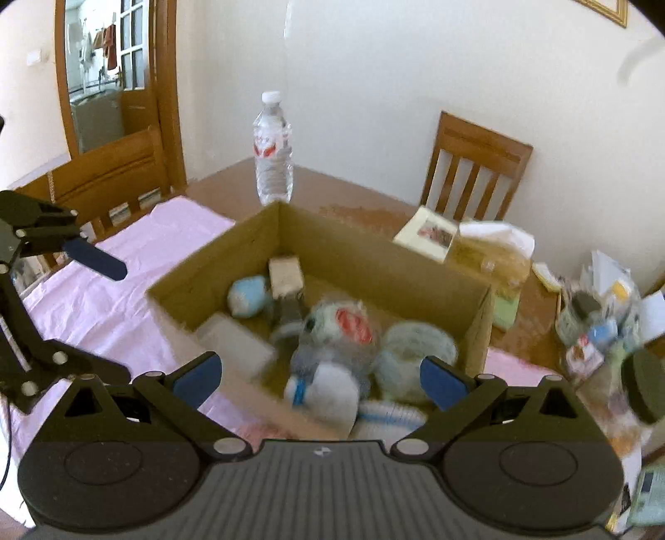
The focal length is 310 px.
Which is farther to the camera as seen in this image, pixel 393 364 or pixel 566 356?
pixel 566 356

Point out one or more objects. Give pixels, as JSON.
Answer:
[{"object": "wood-framed glass door", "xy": [136, 68]}]

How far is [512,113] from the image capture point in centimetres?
86.3

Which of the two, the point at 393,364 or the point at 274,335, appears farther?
the point at 274,335

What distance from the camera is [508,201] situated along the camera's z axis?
3.336ft

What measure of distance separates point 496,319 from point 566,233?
97.5 cm

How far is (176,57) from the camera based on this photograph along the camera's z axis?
1437 mm

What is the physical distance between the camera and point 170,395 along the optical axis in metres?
0.07

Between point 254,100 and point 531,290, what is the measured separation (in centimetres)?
161.9

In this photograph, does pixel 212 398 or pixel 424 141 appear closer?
pixel 212 398

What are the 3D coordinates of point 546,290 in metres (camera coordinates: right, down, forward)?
(0.434, 0.008, 0.483)

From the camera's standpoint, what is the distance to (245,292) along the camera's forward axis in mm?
354

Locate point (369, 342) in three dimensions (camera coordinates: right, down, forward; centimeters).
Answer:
(4.5, 5.3, 28.9)

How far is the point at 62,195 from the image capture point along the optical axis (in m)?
0.48

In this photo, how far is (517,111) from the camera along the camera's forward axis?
0.85 metres

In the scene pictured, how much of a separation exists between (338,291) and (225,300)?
15.2cm

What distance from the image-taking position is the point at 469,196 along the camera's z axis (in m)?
1.11

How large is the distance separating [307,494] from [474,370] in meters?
0.24
